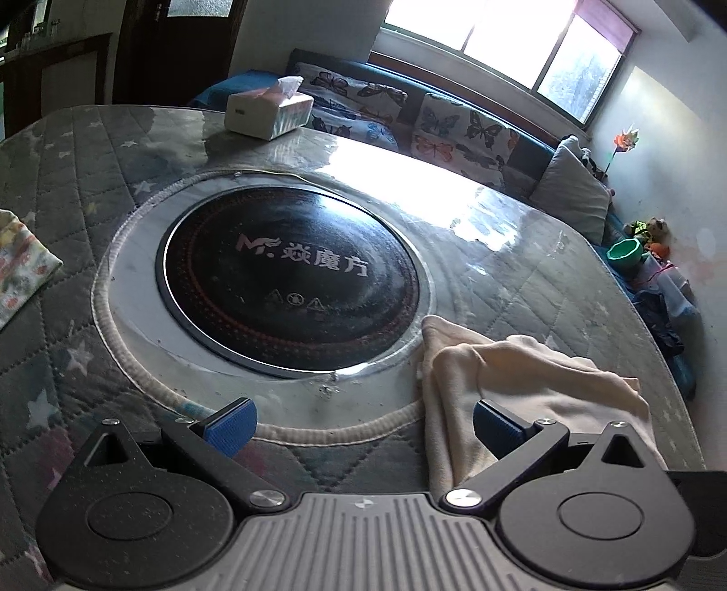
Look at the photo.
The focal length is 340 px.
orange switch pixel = can't see any orange switch
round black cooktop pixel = (291, 282)
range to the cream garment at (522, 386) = 0.223 m
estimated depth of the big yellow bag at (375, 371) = big yellow bag not found
